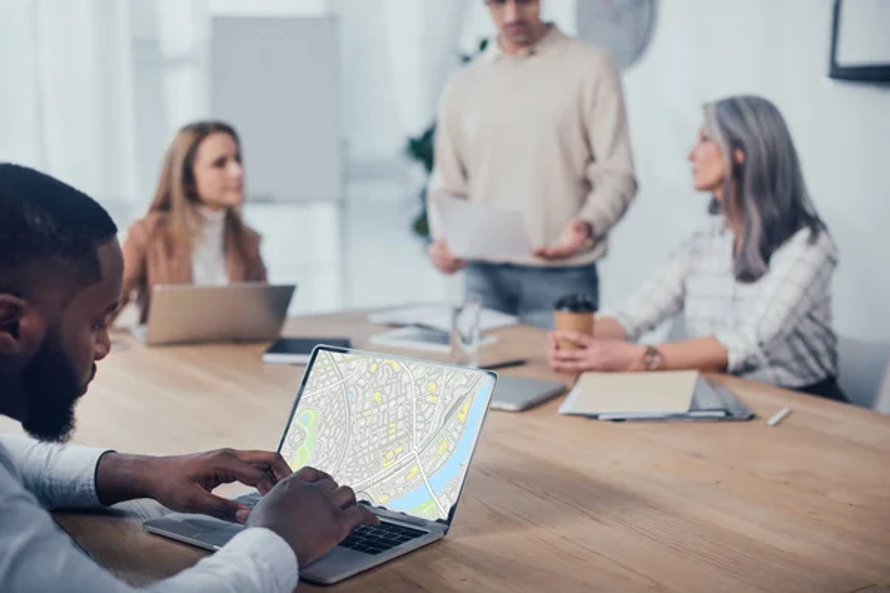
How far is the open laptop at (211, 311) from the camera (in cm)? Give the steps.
Edges: (147, 315), (288, 312)
Physical size ~ 31.0 cm
Size in the image = sqrt((288 - 147)**2 + (315 - 312)**2) = 141 px
Focal length ~ 1050 px
Depth = focal length * physical size / size in the image = 1050 * 31.0 / 141 = 230.9 cm
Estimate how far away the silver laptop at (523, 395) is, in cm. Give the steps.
Edges: (495, 383), (566, 390)
Physical size ~ 12.8 cm
Size in the image = sqrt((566 - 495)**2 + (390 - 383)**2) = 71 px
Depth = focal length * physical size / size in the image = 1050 * 12.8 / 71 = 189.3 cm
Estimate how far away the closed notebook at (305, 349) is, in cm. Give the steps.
Edges: (268, 347), (350, 347)
Physical size ~ 17.3 cm
Size in the image = 350 - 268 = 82 px
Depth = focal length * physical size / size in the image = 1050 * 17.3 / 82 = 221.5 cm
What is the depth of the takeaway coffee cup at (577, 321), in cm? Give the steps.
Edges: (572, 293), (572, 346)
Physical size ~ 11.1 cm
Size in the image = 346 - 293 = 53 px
Depth = focal length * physical size / size in the image = 1050 * 11.1 / 53 = 219.9 cm
